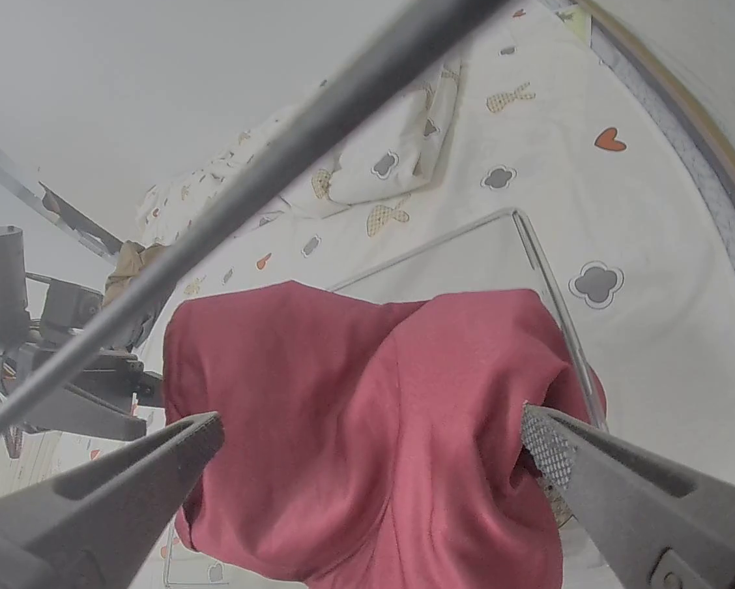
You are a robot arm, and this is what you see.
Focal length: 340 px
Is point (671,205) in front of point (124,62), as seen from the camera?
yes

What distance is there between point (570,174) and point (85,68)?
69.4 inches

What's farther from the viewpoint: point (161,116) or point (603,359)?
point (161,116)

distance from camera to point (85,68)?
38.3 inches

